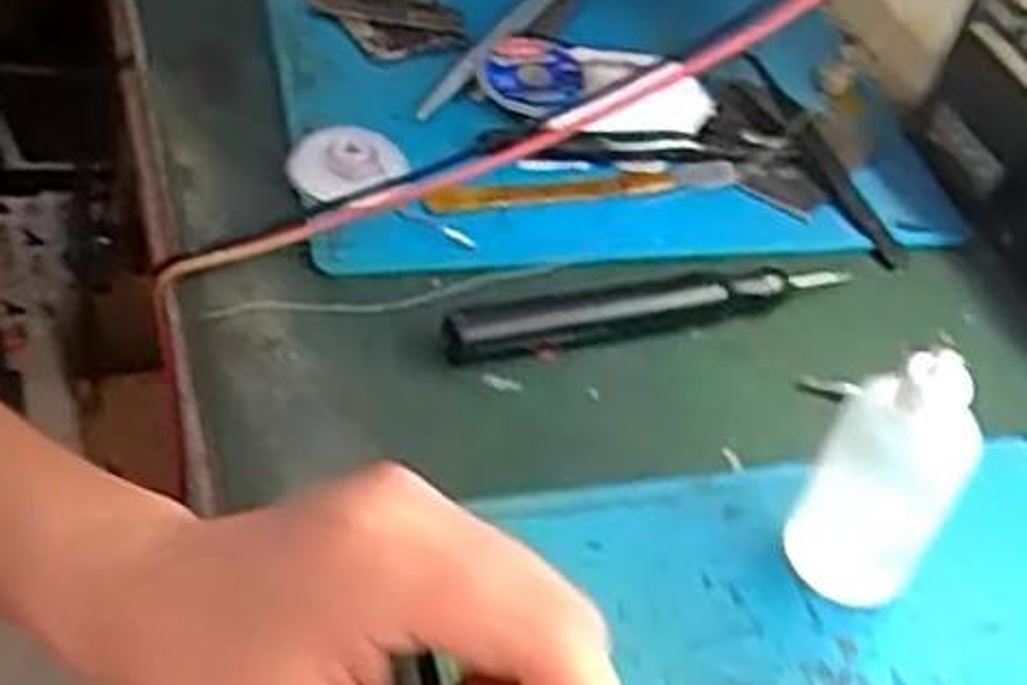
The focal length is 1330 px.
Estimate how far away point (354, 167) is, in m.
0.491
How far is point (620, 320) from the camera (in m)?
0.447
